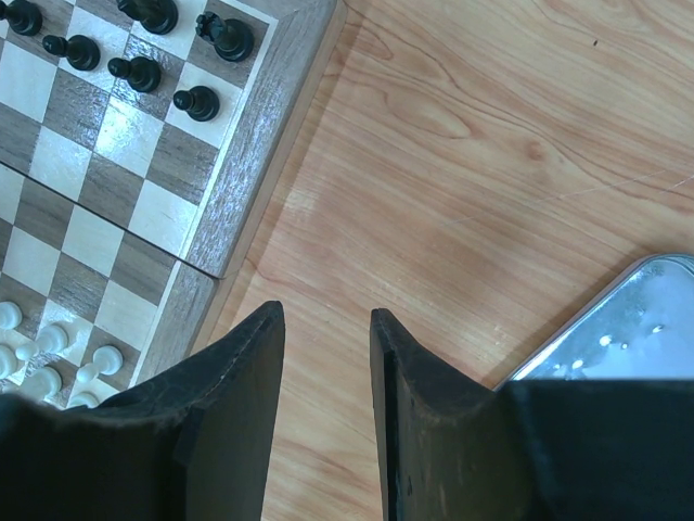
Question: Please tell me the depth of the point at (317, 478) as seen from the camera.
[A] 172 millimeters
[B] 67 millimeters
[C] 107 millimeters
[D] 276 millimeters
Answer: [D] 276 millimeters

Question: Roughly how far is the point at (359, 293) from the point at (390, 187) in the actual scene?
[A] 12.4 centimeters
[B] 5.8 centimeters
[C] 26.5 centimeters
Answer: [B] 5.8 centimeters

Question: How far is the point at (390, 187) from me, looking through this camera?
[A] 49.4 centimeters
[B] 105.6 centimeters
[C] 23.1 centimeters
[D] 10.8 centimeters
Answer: [C] 23.1 centimeters

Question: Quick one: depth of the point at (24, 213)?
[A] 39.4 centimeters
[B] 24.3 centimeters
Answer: [B] 24.3 centimeters

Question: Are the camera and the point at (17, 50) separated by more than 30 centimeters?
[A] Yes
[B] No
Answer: [B] No

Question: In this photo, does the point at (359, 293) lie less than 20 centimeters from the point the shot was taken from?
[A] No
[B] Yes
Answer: [A] No

